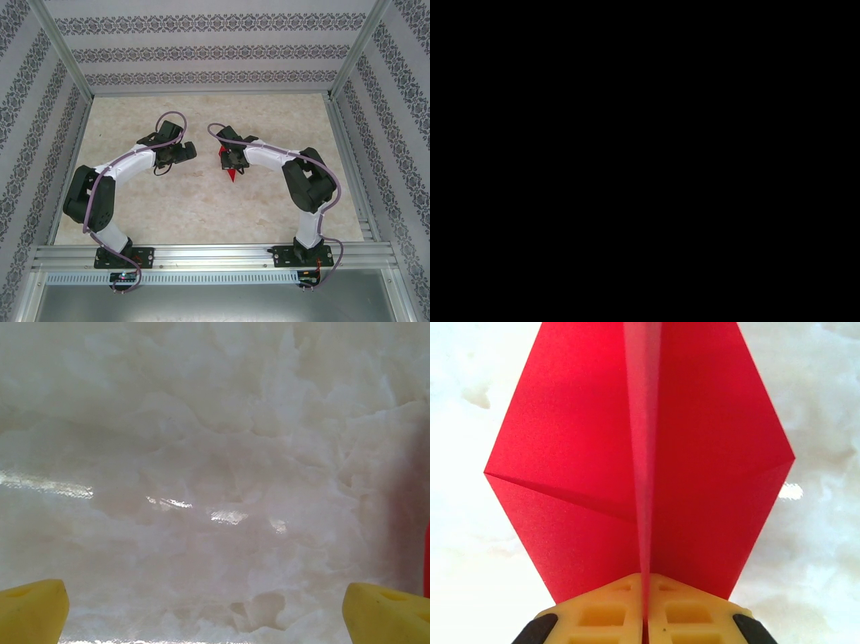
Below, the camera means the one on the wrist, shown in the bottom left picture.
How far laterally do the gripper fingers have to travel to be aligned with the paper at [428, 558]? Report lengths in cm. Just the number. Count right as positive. 15.6
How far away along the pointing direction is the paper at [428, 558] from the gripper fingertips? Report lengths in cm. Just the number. 8.5
